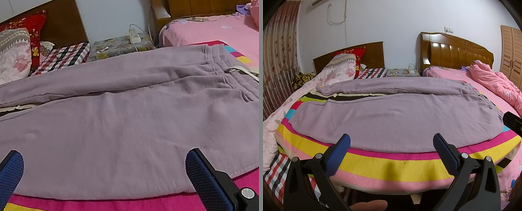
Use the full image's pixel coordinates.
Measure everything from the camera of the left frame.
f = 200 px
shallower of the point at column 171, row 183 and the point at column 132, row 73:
point at column 171, row 183
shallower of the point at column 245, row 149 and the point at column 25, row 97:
point at column 245, row 149
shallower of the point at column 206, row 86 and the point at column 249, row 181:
point at column 249, row 181
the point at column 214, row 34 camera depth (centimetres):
94.0
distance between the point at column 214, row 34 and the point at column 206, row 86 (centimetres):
74.1
